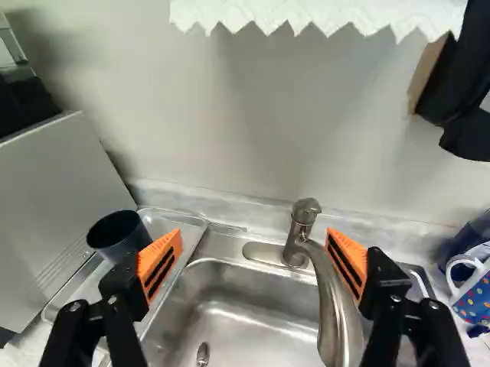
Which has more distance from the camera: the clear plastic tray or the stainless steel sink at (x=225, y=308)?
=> It's the stainless steel sink.
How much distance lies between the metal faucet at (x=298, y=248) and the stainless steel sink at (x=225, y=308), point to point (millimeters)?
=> roughly 357 mm
